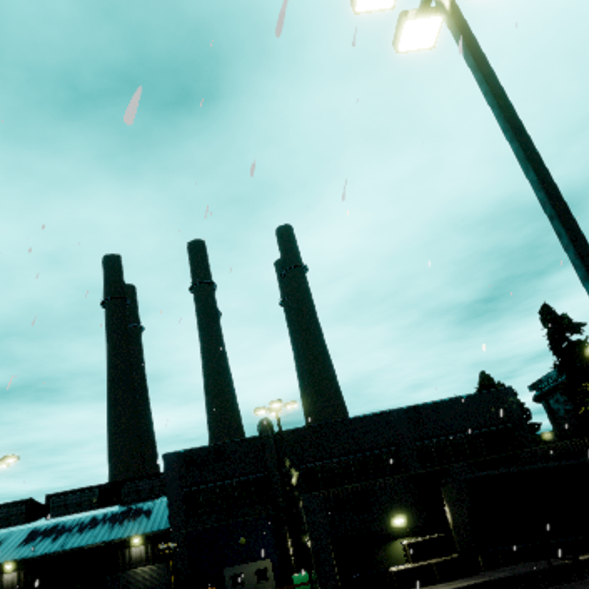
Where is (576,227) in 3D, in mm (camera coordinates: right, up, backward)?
(3110, 755, -6193)

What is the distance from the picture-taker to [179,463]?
35.9m

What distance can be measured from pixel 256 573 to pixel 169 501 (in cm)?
703

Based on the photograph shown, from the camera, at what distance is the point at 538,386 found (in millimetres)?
70105

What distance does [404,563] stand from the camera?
27044mm

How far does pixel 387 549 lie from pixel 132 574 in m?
22.3

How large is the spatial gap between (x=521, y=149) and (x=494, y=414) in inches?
1392

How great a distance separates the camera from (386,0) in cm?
823

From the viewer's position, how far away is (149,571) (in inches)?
1561

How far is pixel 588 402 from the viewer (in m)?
36.1

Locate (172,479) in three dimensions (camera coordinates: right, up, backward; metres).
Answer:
(-8.28, -12.27, -35.23)

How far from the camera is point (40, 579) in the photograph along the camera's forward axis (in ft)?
127

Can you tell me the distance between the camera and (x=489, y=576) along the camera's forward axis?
24391 millimetres

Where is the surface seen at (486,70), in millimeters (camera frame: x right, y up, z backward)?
(2505, 2979, -7237)

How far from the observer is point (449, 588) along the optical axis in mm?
23175

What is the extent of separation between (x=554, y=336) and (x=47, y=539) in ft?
122
